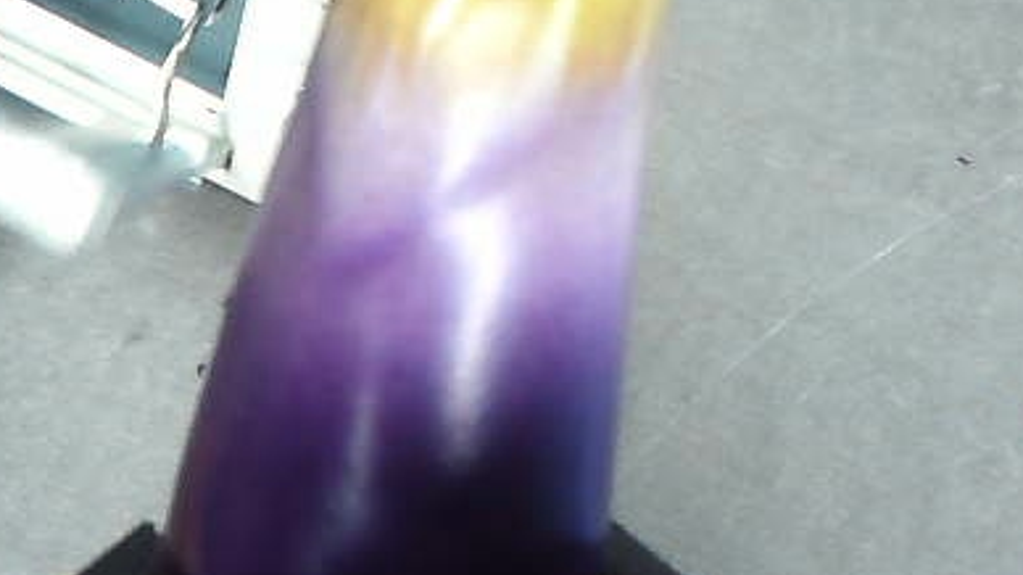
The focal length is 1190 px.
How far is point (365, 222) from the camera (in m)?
0.089
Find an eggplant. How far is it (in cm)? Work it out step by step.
Position in the image: (423, 439)
Opposite edges: (247, 258), (628, 296)
Span in pixels = sqrt((628 - 247)^2 + (296 - 258)^2) = 383 px
True span ≈ 3.0 cm
Distance from the camera = focal length * true span / span in pixels = 1190 * 3.0 / 383 = 9.3 cm
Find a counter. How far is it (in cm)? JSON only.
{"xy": [924, 307], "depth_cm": 48.8}
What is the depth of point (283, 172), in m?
0.094
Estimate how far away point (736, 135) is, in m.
0.503
